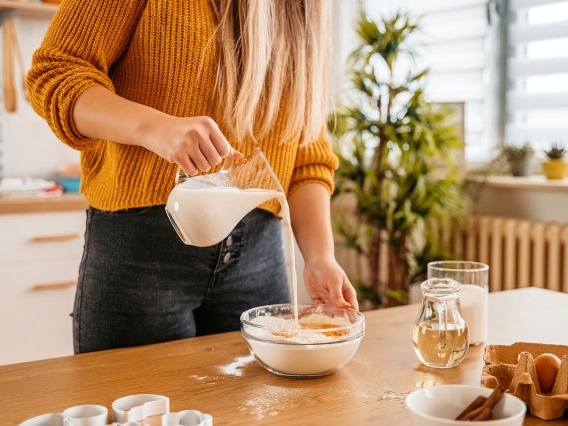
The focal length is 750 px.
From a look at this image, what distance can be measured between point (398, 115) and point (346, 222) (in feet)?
1.76

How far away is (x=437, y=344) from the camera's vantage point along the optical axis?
1.03 metres

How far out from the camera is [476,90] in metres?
3.34

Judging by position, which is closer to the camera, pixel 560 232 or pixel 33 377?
pixel 33 377

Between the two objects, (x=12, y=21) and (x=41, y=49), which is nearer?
(x=41, y=49)

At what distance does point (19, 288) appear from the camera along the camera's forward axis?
108 inches

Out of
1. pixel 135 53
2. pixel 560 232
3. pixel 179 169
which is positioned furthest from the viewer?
pixel 560 232

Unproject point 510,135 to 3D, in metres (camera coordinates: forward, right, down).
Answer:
(3.22, 0.97, -0.33)

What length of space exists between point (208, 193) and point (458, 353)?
0.41 m

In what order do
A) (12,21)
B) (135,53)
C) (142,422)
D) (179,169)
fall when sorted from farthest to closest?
(12,21)
(135,53)
(179,169)
(142,422)

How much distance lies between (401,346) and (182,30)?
61 cm

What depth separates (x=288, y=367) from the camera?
98cm

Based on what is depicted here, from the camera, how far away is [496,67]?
10.6ft

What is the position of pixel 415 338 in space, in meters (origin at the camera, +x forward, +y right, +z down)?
(1.05, 0.18, 0.18)

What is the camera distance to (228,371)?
40.2 inches

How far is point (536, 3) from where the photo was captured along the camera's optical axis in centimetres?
302

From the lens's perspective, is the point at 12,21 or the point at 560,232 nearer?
the point at 560,232

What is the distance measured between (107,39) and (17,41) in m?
2.24

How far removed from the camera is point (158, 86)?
123 centimetres

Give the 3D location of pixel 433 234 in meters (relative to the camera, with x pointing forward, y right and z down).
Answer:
(3.00, 0.60, 0.09)

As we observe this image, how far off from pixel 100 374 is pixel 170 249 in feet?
0.89

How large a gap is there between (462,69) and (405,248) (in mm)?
895

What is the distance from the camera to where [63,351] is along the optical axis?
2.84 meters
